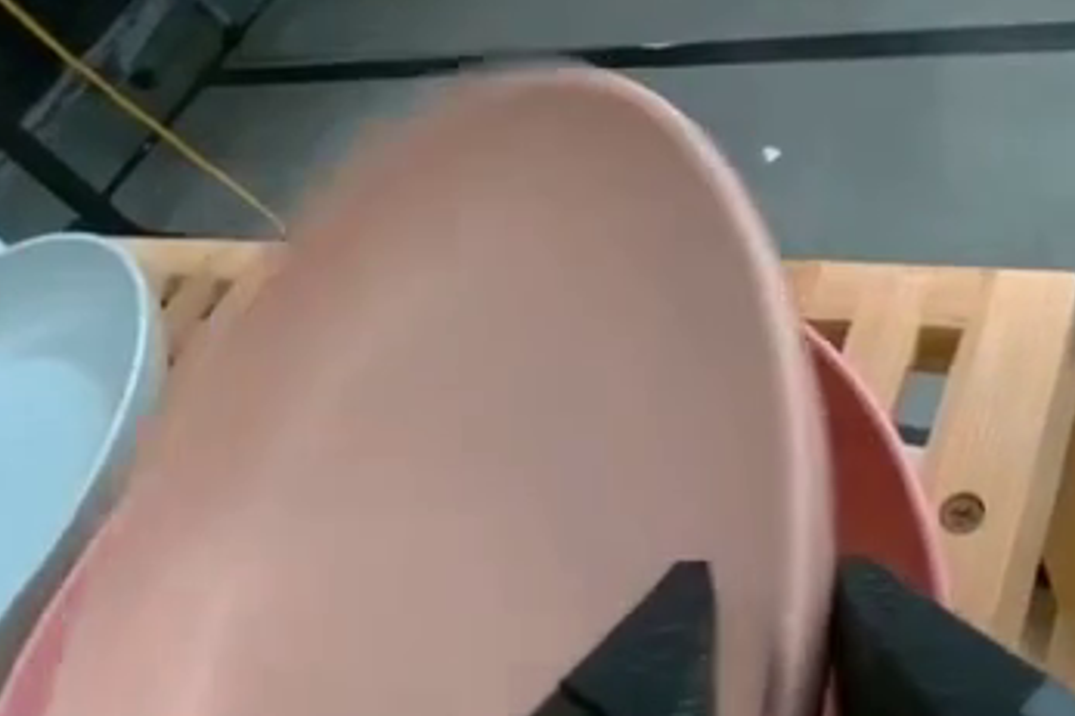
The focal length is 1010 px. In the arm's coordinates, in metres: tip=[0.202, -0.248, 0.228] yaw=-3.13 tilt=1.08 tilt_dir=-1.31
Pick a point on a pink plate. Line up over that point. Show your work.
Pink plate: at (503, 460)
Where the gripper would land: (774, 605)
Gap right in the image ≈ -0.054 m
Gap up in the image ≈ 0.052 m
Image right, in the arm's axes = (cos(yaw), sin(yaw)) = (cos(-3.13), sin(-3.13)) = (-1.000, -0.012)
Image up, in the arm's axes = (-sin(yaw), cos(yaw)) = (0.012, -1.000)
Move = gap right · image right + gap up · image up = -0.054 · (-1.000, -0.012) + 0.052 · (0.012, -1.000) = (0.055, -0.051) m
Target = tip + move = (0.202, -0.248) + (0.055, -0.051) = (0.257, -0.299) m
Length of the move = √(0.055² + (-0.051)²) = 0.075 m
Already lined up (within 0.02 m)? 0.075 ≥ 0.02, so no
